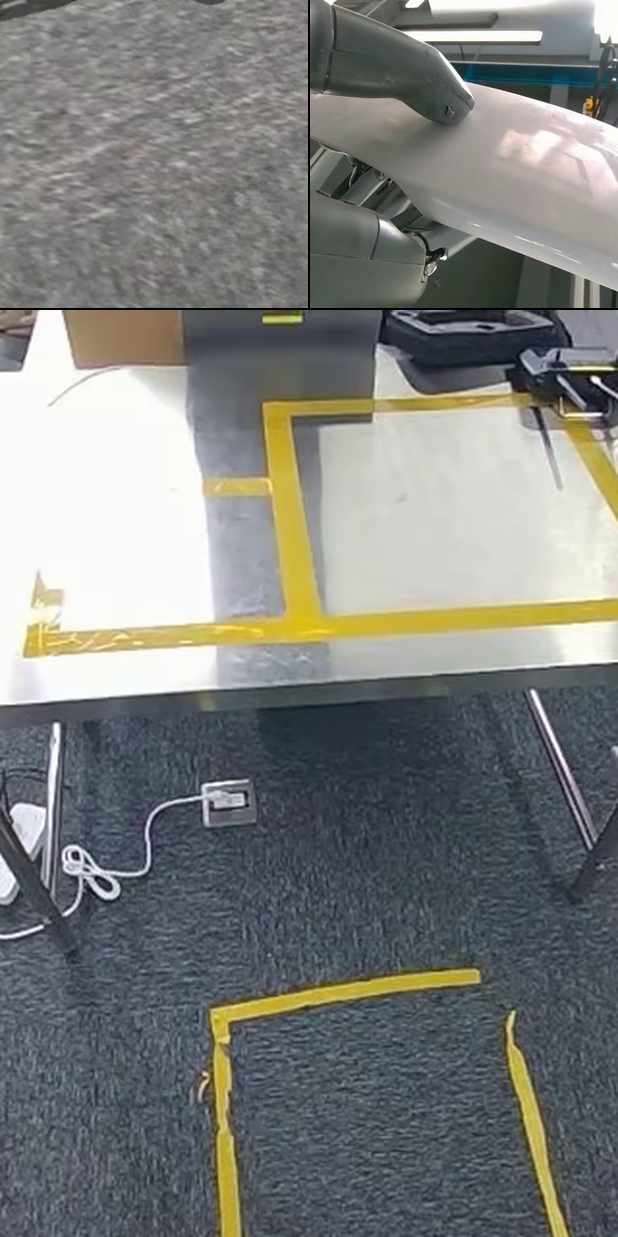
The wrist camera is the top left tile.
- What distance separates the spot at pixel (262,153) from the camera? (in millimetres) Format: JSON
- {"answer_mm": 503}
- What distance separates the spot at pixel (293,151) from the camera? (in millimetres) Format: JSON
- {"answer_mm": 495}
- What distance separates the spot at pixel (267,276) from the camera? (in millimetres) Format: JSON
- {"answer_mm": 483}
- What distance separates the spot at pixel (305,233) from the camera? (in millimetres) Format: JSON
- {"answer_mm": 478}
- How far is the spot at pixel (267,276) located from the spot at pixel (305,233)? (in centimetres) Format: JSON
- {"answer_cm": 4.1}
